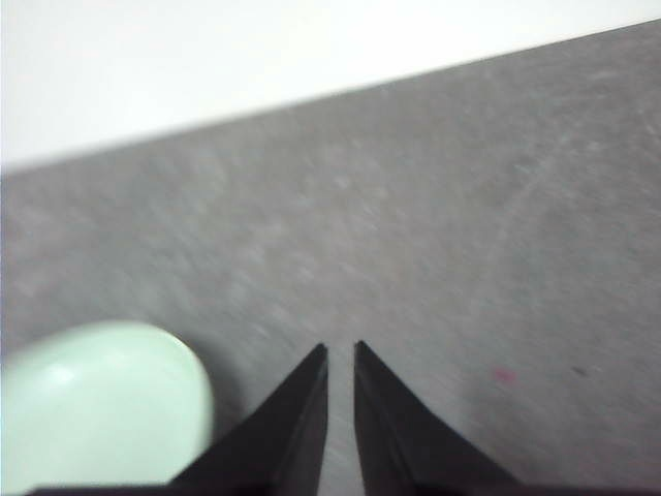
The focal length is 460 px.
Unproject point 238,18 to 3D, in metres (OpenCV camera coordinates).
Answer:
(-0.136, -0.309, 0.633)

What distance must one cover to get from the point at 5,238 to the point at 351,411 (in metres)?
0.511

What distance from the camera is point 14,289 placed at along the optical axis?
1.481 feet

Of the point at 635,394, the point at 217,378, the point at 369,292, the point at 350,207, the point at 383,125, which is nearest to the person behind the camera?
the point at 635,394

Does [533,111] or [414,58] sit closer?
[533,111]

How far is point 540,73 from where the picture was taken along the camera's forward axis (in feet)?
1.893

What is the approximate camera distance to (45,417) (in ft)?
0.994

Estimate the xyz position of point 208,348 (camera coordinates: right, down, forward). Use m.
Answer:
(-0.090, 0.071, 0.323)

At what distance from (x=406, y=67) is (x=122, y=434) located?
58.6 cm

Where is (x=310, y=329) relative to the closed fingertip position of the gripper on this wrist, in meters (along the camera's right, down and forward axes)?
(-0.020, 0.026, 0.191)

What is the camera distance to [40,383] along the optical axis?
313mm

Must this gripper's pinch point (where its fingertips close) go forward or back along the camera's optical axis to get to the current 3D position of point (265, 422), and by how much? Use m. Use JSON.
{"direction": "back", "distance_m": 0.041}

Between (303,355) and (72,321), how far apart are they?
0.707 ft

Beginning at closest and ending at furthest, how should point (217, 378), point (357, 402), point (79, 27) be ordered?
point (357, 402), point (217, 378), point (79, 27)

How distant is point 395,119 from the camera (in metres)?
0.571

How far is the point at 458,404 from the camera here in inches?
9.59

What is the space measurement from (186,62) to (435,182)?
43.7 centimetres

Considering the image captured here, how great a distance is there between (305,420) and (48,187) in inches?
28.14

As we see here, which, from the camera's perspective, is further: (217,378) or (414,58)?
(414,58)

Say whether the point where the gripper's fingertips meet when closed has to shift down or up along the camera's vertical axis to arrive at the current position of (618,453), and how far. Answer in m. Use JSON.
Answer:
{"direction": "down", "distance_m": 0.062}

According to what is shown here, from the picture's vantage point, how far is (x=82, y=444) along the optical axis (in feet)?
0.913

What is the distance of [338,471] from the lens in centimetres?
23.1

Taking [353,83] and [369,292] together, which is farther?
[353,83]

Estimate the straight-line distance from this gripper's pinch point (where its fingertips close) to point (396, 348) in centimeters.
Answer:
16.7

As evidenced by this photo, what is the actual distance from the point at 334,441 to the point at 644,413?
0.490 feet

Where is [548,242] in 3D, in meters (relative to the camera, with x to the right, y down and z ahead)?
(0.147, -0.003, 0.327)

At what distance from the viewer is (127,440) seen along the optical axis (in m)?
0.274
